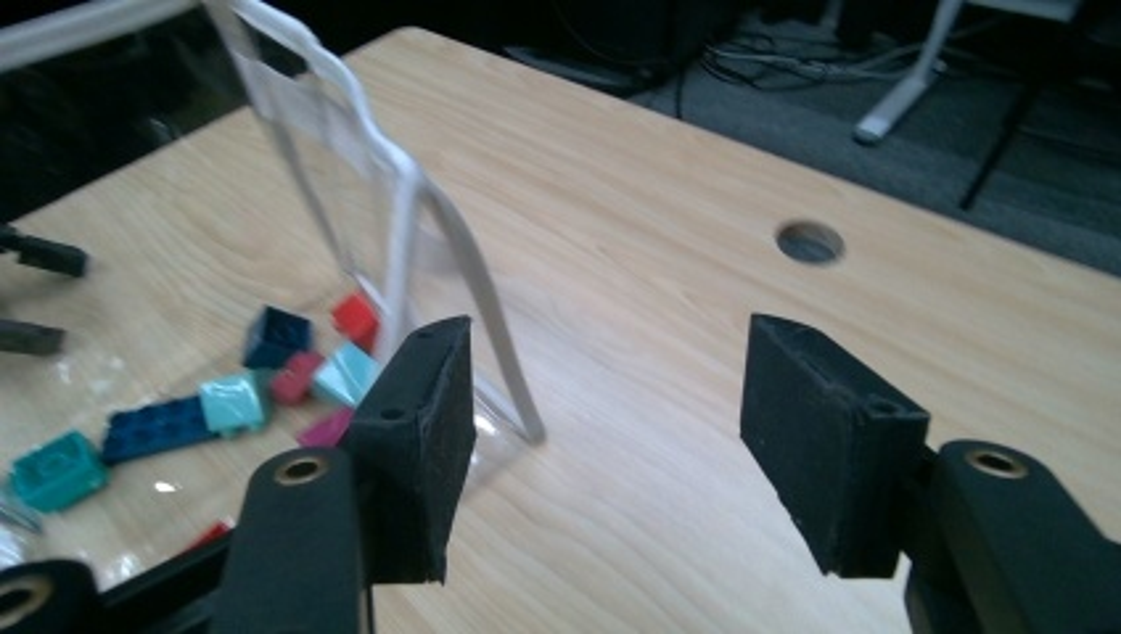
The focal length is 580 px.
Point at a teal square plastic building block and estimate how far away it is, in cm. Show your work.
Pixel: (59, 474)
Edges: (41, 446), (73, 504)
Size in pixels = √((73 - 41)² + (504 - 446)²) = 66 px
Physical size ≈ 3.8 cm
Depth = focal length · physical size / size in pixels = 580 · 3.8 / 66 = 33.4 cm
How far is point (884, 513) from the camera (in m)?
0.07
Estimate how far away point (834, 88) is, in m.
1.75
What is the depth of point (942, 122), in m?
1.61
